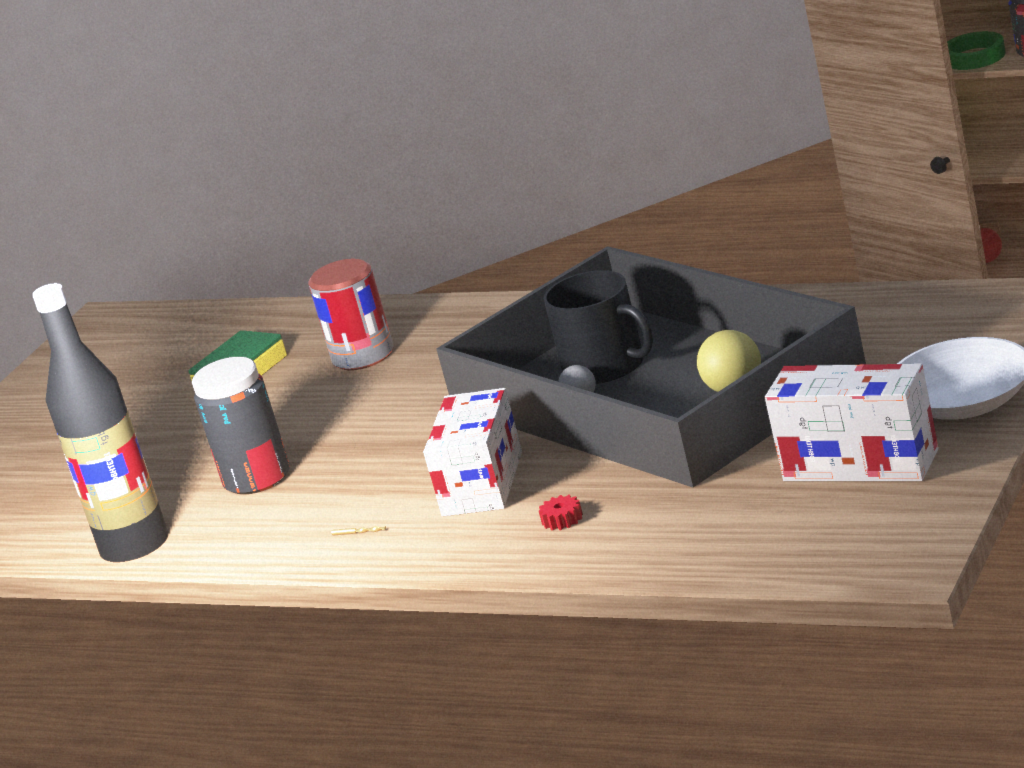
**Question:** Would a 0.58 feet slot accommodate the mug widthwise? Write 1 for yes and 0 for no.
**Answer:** 1

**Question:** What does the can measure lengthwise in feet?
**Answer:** 0.4 feet

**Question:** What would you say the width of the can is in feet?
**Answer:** 0.2 feet

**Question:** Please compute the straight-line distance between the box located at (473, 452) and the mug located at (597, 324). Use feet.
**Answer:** 0.9 feet

